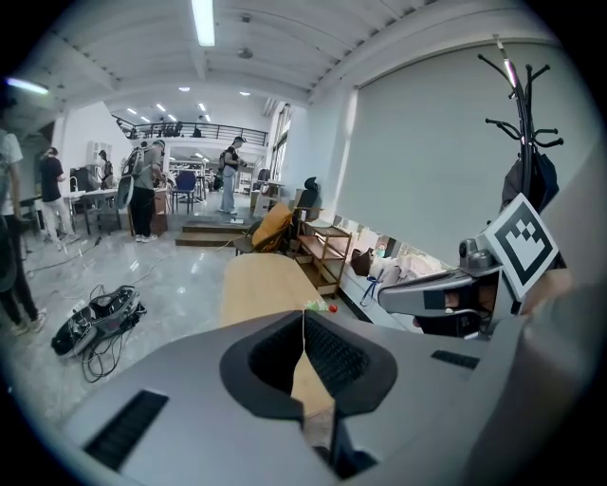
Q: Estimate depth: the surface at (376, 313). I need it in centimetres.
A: Roughly 106.9 cm.
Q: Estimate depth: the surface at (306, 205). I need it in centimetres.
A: Roughly 191.4 cm.
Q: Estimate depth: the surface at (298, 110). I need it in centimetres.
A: Roughly 277.1 cm.
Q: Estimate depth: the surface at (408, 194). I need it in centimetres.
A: Roughly 104.1 cm.
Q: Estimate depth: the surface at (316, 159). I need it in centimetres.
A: Roughly 202.1 cm.
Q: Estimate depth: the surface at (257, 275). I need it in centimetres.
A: Roughly 85.5 cm.
